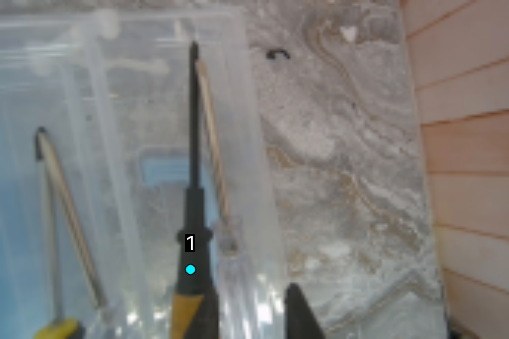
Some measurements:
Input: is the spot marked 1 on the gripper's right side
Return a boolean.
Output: false
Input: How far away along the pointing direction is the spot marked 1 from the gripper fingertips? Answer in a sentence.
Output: The forward distance from the fingertips along the approach axis to the spot marked 1 is 1.1cm.
